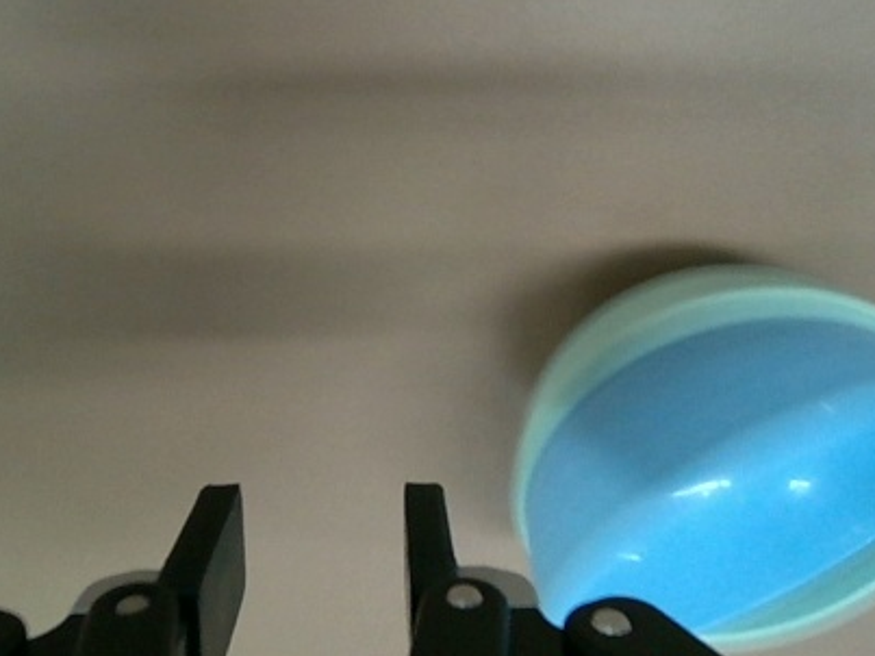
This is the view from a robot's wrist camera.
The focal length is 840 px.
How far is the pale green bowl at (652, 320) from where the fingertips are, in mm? roughly 124 mm
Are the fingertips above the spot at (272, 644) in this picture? yes
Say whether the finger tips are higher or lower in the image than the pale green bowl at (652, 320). lower
